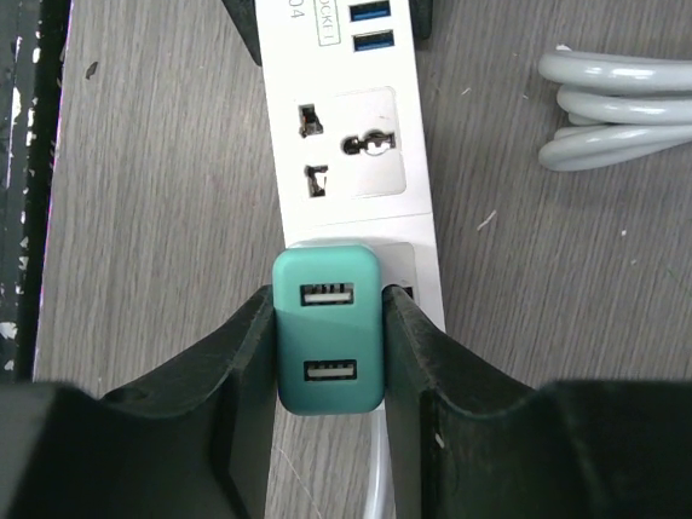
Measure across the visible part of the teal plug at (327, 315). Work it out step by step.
Real size ≈ 4.0 cm
Edges: (325, 247), (332, 412)
Size in the image = sqrt((332 - 325)^2 + (412 - 247)^2) = 165 px
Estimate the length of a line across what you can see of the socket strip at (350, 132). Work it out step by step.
Real size ≈ 4.8 cm
Edges: (272, 141), (423, 125)
Size in the image = sqrt((423 - 272)^2 + (141 - 125)^2) = 152 px
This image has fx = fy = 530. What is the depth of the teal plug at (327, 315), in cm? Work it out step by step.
Distance = focal length * real size / size in the image = 530 * 4.0 / 165 = 12.8 cm
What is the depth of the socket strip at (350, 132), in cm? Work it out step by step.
Distance = focal length * real size / size in the image = 530 * 4.8 / 152 = 16.7 cm
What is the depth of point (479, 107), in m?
0.194
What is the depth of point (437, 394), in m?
0.072
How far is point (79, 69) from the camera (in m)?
0.208
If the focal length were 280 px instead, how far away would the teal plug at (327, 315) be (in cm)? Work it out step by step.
Distance = focal length * real size / size in the image = 280 * 4.0 / 165 = 6.8 cm
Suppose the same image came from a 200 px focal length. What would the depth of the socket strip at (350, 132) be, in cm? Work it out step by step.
Distance = focal length * real size / size in the image = 200 * 4.8 / 152 = 6.3 cm
